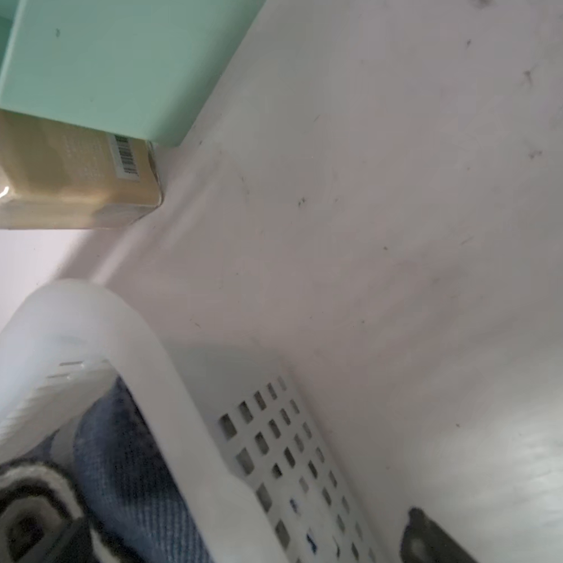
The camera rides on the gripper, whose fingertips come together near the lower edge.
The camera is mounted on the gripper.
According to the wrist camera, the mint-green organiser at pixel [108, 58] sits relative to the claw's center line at 10.6 cm up.
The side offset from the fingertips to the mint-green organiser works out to 5.0 cm left.
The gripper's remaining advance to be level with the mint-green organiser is 9.9 cm.
